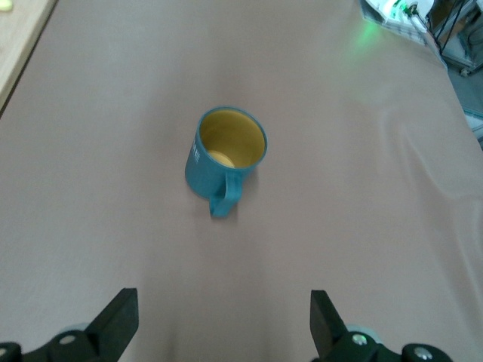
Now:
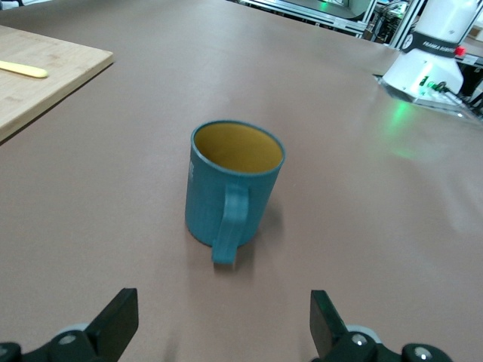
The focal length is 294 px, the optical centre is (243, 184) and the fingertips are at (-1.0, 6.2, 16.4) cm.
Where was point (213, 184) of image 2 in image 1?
[215, 171]
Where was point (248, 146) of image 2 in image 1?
[238, 128]
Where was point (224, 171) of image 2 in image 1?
[226, 167]
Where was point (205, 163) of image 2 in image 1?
[210, 159]
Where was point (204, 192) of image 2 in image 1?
[207, 173]
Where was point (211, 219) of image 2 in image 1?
[210, 186]
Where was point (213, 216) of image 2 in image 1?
[212, 186]
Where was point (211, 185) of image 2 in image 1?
[214, 171]
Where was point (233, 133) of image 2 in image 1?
[228, 118]
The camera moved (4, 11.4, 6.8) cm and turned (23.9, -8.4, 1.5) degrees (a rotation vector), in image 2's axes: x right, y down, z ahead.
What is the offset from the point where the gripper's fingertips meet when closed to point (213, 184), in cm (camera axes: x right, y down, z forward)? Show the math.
Match in image 1: (215, 171)
Lens distortion: small
Corrected for the turn = (215, 171) rotated by (-23.9, 8.4, -1.5) degrees = (260, 299)
Disparity in y = 299 − 184 = 115 px
Pixels from centre = 299 − 184 = 115 px
Depth = (focal length × move down − pixels from centre × move ahead) ÷ disparity = (294 × 11.4 − 115 × 6.8) ÷ 115 = (3351.6 − 782) ÷ 115 = 2569.6 ÷ 115 = 22.3 cm
Right of the camera = (x − centre x) × depth ÷ focal length = (213 − 243) × 22.3 ÷ 294 = -2.3 cm
Down from the camera = (y − centre y) × depth ÷ focal length = (184 − 184) × 22.3 ÷ 294 = 0.0 cm
Offset = (right, down, depth) − fingertips = (-2.3, 0.0, 22.3) − (-1.0, 6.2, 16.4) = (-1.3, -6.2, 5.9) cm
Between the fingers? no
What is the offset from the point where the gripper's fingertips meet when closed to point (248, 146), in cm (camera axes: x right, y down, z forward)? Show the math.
Match in image 1: (238, 128)
Lens distortion: small
Corrected for the turn = (238, 128) rotated by (-23.9, 8.4, -1.5) degrees = (282, 252)
Disparity in y = 252 − 146 = 106 px
Pixels from centre = 252 − 184 = 68 px
Depth = (focal length × move down − pixels from centre × move ahead) ÷ disparity = (294 × 11.4 − 68 × 6.8) ÷ 106 = (3351.6 − 462.4) ÷ 106 = 2889.2 ÷ 106 = 27.3 cm
Right of the camera = (x − centre x) × depth ÷ focal length = (248 − 243) × 27.3 ÷ 294 = 0.5 cm
Down from the camera = (y − centre y) × depth ÷ focal length = (146 − 184) × 27.3 ÷ 294 = -3.5 cm
Offset = (right, down, depth) − fingertips = (0.5, -3.5, 27.3) − (-1.0, 6.2, 16.4) = (1.5, -9.7, 10.9) cm
Between the fingers? no
